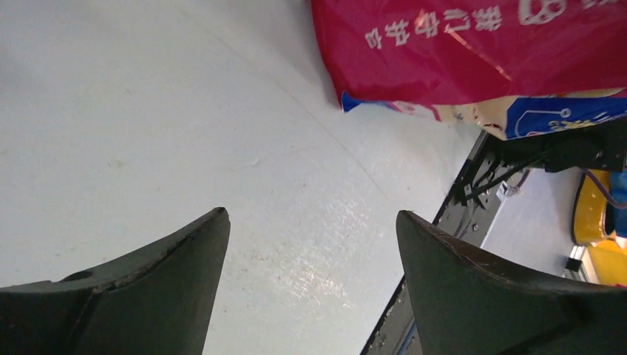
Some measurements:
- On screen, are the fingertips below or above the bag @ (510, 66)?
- below
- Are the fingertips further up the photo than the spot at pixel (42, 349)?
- yes
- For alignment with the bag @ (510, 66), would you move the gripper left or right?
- right
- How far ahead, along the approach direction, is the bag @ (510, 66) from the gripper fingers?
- around 9.6 centimetres
